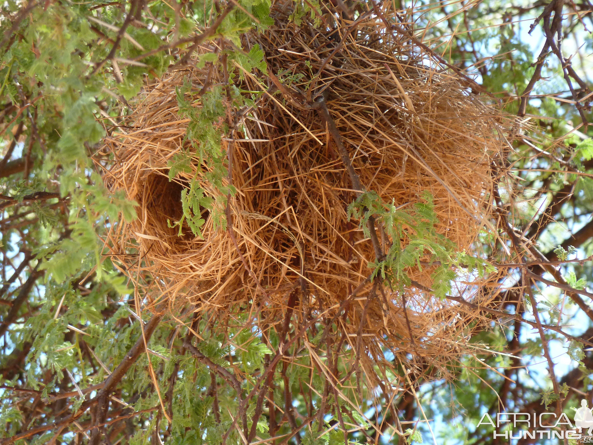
Question: Compute the depth of the nest entrance hole at (x=166, y=206) in camera coordinates. In centimetres, please. Format: JSON
Answer: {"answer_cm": 64.1}

Question: Work out how long the nest entrance hole at (x=166, y=206) is. In centimetres, please. Format: JSON
Answer: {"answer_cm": 5.0}

